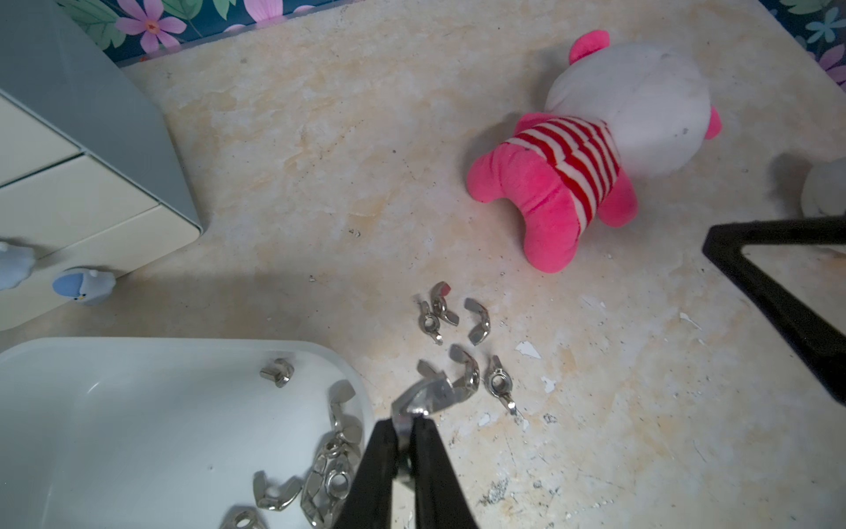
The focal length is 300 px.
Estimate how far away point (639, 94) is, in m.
0.222
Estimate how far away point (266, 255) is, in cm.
25.7
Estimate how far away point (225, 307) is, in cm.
24.5
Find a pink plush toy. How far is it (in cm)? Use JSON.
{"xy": [627, 122], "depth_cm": 22.2}
